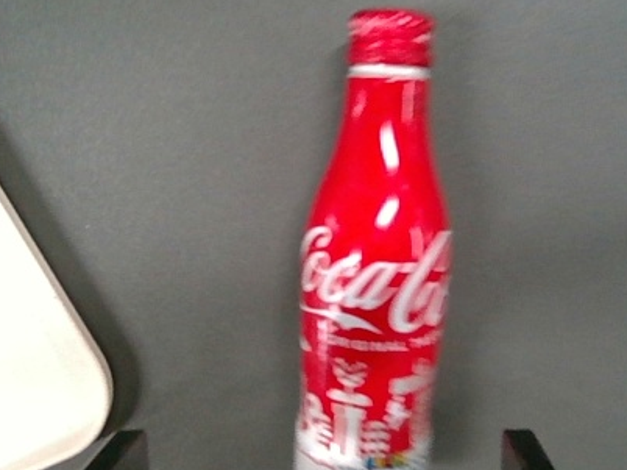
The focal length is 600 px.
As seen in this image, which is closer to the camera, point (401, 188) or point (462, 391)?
point (401, 188)

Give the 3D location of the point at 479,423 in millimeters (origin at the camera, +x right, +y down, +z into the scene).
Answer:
(73, 83, 258)

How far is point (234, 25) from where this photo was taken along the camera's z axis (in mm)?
233

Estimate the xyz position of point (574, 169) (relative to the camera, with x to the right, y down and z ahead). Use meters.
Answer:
(0.104, -0.026, 0.232)

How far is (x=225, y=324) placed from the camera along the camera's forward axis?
0.259m

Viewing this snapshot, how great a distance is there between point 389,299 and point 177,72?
12.3 cm

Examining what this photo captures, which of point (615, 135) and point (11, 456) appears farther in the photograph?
point (11, 456)

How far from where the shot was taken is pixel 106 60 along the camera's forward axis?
240 mm

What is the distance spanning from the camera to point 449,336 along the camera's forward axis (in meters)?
0.251

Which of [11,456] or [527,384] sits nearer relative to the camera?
[527,384]

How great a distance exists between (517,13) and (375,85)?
7.3cm

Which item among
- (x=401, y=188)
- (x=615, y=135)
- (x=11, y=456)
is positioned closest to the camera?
(x=401, y=188)

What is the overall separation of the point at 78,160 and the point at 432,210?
0.145 metres

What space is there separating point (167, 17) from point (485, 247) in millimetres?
154

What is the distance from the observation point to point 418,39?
19.1 centimetres

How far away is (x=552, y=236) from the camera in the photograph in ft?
0.781

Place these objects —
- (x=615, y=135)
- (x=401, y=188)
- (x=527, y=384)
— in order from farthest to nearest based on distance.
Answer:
(x=527, y=384) → (x=615, y=135) → (x=401, y=188)

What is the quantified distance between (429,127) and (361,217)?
0.207 ft

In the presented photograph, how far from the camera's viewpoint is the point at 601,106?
0.742 feet

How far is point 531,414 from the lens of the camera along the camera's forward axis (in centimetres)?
25.5

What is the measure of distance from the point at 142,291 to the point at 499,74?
17.0 centimetres

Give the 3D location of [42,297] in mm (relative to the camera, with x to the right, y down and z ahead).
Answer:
(-112, 26, 258)

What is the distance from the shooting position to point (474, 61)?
22.7 centimetres
